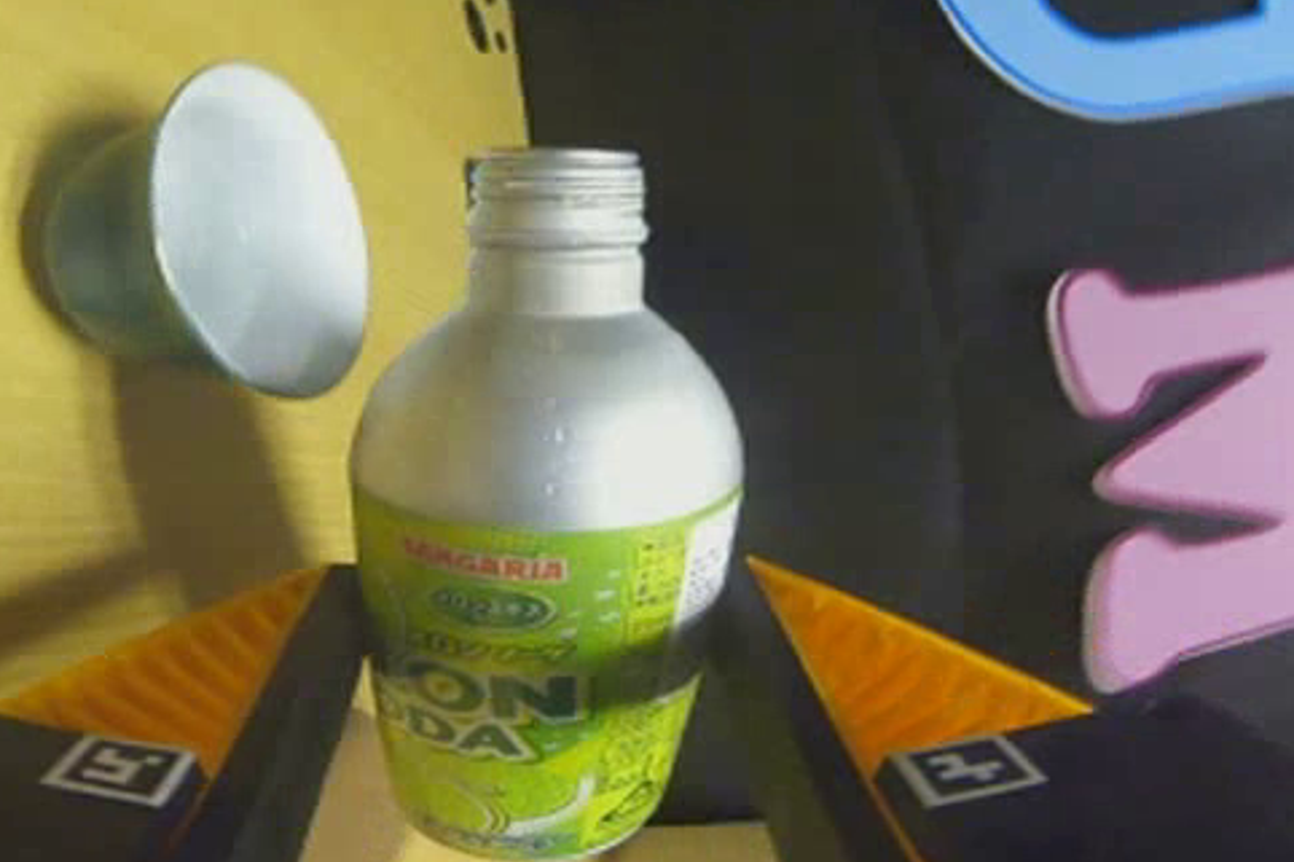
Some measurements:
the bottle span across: 2.3 inches
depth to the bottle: 4.4 inches
